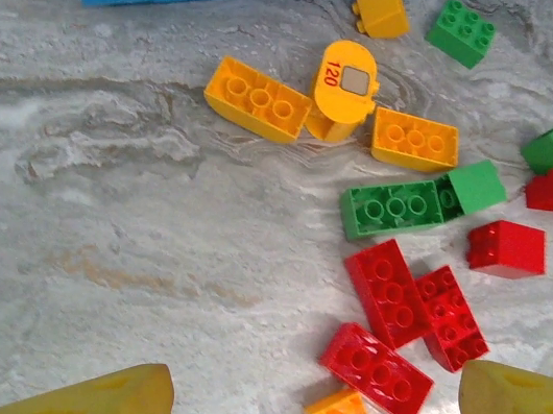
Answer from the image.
Which horizontal direction in the image must a gripper holding the small green lego @ (374, 210) go to deliver it to the orange lego @ (242, 94), left or right?
left
Should someone behind the camera, looking the same way, grab the small green lego @ (374, 210) with their right or left hand to avoid reaching across their body?
right
With the photo rotated by one half turn, is the orange lego @ (242, 94) to the left or right of the small green plastic brick @ (460, 32)?
right
The small green plastic brick @ (460, 32) lands on which side, right or left, if the image is flipped top-to-bottom?
right
